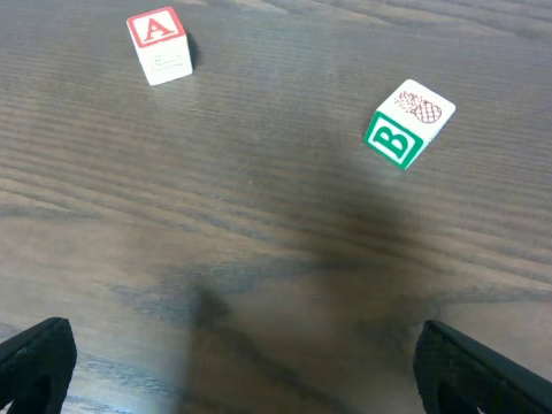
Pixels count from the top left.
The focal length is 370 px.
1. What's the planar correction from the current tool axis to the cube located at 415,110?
In the gripper frame, pointing the fingers straight at the cube located at 415,110 calls for a shift of 9.1 centimetres to the right and 3.2 centimetres up.
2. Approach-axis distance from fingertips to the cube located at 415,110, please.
The approach depth from the fingertips to the cube located at 415,110 is about 12.4 centimetres.
